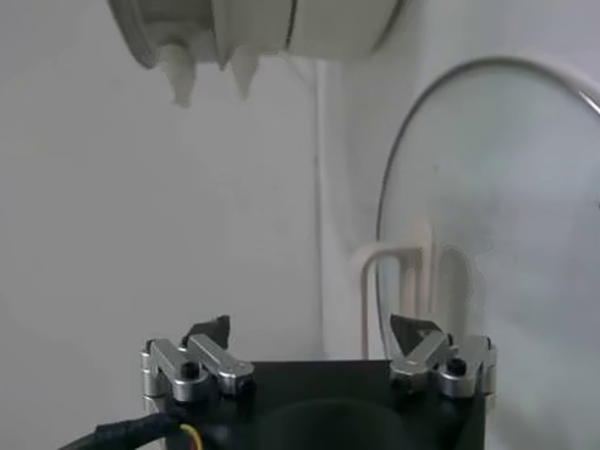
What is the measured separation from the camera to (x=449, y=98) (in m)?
0.27

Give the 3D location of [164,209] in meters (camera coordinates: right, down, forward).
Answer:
(-0.224, -0.025, 0.657)

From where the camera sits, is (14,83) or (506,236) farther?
(14,83)

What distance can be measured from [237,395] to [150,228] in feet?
1.82

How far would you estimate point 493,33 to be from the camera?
0.716 ft

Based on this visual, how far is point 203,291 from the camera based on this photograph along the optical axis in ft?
2.25

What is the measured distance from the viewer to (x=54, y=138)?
0.61m

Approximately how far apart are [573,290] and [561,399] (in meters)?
0.05

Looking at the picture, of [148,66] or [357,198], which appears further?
[357,198]

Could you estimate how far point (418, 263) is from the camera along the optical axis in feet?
1.03

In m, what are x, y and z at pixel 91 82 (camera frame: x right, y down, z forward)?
(-0.324, -0.220, 0.612)

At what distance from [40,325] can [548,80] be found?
2.487 ft

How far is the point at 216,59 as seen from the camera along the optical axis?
35.5cm

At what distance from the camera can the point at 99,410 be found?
690mm

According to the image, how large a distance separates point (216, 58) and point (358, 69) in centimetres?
16.6

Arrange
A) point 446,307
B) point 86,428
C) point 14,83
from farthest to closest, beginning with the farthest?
point 86,428 → point 14,83 → point 446,307

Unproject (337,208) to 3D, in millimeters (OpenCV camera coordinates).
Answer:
(52, -23, 562)

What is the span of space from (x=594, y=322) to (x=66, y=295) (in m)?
0.71

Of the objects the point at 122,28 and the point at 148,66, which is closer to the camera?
the point at 122,28

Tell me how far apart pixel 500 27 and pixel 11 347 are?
0.80 metres

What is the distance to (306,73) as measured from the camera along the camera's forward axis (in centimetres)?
66.0

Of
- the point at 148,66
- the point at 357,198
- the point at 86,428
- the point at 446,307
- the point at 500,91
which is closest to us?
the point at 500,91

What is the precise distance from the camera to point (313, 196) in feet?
2.26
